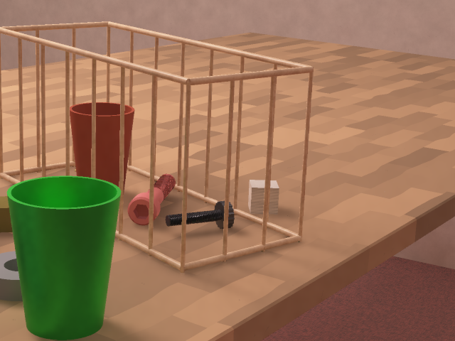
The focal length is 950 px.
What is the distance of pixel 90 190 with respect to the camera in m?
0.760

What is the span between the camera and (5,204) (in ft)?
3.125

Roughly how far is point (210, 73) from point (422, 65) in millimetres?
1172

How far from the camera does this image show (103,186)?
0.752m

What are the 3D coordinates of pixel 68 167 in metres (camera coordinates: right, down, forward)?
(-0.167, -0.003, 1.001)

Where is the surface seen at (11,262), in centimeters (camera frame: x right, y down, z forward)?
(-18.8, 8.0, 82.8)

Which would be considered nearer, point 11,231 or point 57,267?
point 57,267

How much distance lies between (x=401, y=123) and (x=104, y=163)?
0.631 meters

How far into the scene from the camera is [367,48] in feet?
7.590

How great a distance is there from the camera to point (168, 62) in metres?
1.981

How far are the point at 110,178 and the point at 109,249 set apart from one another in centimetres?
33.9

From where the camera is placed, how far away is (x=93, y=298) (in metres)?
0.723

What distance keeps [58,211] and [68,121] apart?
1.045ft

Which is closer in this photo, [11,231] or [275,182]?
[11,231]

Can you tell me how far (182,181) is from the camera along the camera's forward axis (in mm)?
1147

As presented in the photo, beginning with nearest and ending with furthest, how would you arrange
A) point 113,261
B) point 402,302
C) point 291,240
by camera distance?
point 113,261 < point 291,240 < point 402,302

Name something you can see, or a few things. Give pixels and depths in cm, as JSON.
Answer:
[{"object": "bolt", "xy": [204, 217], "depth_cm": 97.2}]

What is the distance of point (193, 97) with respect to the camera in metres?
1.641
